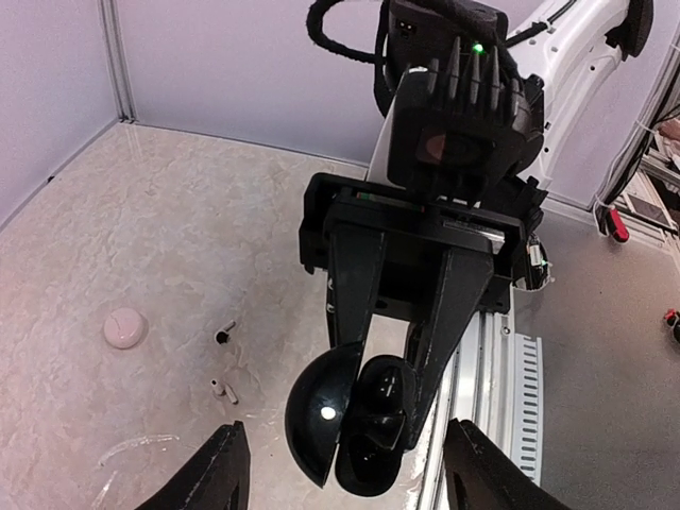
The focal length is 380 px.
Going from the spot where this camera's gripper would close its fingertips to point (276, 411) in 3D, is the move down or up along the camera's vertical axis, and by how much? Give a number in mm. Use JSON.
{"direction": "down", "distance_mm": 102}

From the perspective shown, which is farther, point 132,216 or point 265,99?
point 265,99

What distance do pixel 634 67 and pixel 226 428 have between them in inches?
27.10

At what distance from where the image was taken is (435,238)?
0.145m

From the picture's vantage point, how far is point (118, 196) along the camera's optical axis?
0.523 metres

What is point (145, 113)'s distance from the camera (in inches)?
29.13

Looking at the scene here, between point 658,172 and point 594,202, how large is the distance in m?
0.505

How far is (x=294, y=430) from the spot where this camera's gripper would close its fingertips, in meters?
0.016

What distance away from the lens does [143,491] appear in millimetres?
268

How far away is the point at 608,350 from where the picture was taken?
1.355ft

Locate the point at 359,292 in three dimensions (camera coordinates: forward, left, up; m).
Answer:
(0.136, -0.007, -0.013)

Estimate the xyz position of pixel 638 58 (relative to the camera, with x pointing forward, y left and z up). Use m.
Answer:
(0.402, -0.467, 0.310)

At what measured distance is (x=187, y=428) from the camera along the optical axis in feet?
1.043

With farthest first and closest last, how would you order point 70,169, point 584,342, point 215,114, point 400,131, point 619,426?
point 215,114 > point 70,169 > point 584,342 > point 619,426 > point 400,131

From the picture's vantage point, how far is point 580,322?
0.441 m

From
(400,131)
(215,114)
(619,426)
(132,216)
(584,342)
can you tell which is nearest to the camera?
(400,131)

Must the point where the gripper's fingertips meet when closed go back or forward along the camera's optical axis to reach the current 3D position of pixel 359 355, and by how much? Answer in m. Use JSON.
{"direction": "forward", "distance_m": 0.018}

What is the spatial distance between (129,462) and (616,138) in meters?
0.829

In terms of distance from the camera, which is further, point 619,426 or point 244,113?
point 244,113

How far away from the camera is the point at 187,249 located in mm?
467

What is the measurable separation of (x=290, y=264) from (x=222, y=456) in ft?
1.300

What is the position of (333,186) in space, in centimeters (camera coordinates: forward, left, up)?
(16.3, 0.4, 3.0)

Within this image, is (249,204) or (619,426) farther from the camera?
(249,204)

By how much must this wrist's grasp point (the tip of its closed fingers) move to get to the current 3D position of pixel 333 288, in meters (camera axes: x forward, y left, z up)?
(0.044, 0.004, 0.039)

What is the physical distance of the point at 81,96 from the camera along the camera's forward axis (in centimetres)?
58.6

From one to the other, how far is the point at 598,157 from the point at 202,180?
2.254 ft

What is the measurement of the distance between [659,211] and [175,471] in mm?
1029
